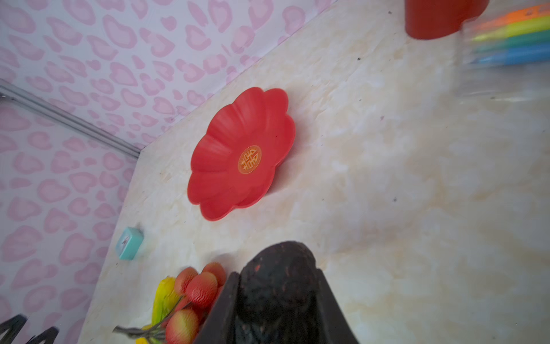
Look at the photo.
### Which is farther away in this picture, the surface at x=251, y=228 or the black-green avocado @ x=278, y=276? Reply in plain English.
It's the surface at x=251, y=228.

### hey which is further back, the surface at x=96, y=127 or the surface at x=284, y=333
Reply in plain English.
The surface at x=96, y=127, it's more distant.

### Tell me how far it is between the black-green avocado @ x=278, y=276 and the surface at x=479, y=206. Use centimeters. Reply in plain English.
I'd say 22.0 cm.

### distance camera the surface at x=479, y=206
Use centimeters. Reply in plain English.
18.2 cm.

